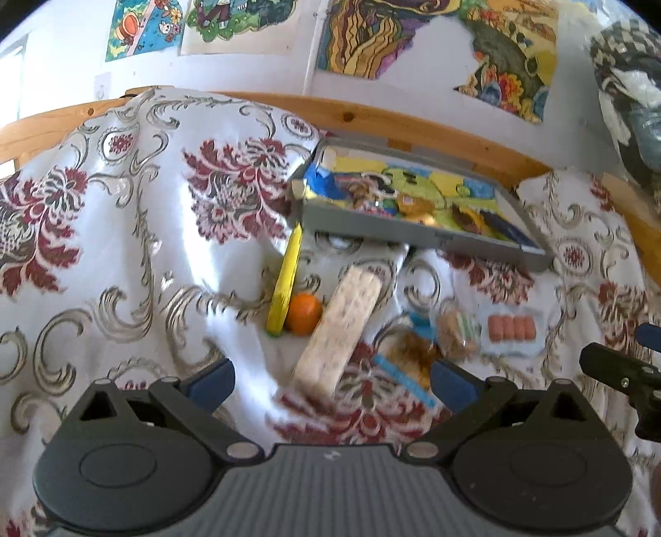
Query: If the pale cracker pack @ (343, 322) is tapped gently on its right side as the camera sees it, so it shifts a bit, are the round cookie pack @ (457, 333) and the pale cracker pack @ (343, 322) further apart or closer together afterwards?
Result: further apart
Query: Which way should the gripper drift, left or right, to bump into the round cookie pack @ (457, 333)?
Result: right
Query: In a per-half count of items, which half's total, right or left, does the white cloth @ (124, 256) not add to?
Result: right
